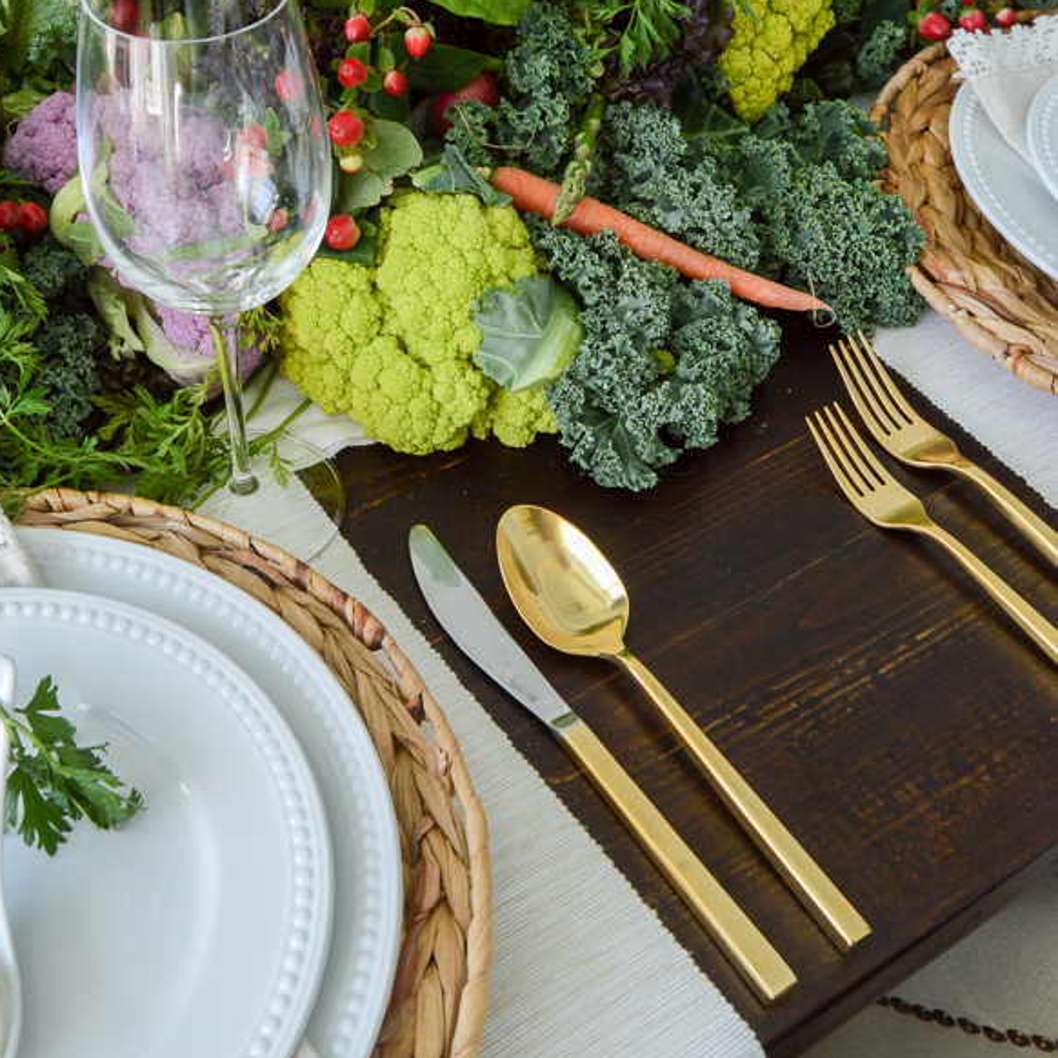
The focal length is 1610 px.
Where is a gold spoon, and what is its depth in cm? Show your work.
Location: (597, 626)
Edges: (506, 515), (858, 940)
Apparent size = sqrt((858 - 506)^2 + (940 - 515)^2) = 552 px
True size: about 18.5 cm
Depth = focal length * true size / apparent size = 1610 * 18.5 / 552 = 54.0 cm
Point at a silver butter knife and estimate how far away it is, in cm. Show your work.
Location: (593, 762)
Edges: (409, 531), (786, 991)
Apparent size = sqrt((786 - 409)^2 + (991 - 531)^2) = 595 px
True size: about 18.6 cm
Depth = focal length * true size / apparent size = 1610 * 18.6 / 595 = 50.3 cm
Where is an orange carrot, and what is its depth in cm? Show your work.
Location: (649, 240)
Edges: (491, 177), (826, 309)
Apparent size = sqrt((826 - 491)^2 + (309 - 177)^2) = 360 px
True size: about 13.9 cm
Depth = focal length * true size / apparent size = 1610 * 13.9 / 360 = 62.2 cm
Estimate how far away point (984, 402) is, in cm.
62.4
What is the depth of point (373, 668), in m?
0.49
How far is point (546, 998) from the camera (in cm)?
45.8
